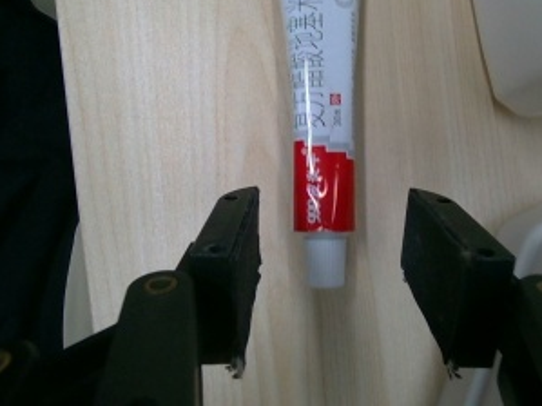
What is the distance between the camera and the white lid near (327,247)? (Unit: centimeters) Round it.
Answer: Approx. 13 centimeters.
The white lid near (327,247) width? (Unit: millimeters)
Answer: Approx. 12 millimeters.
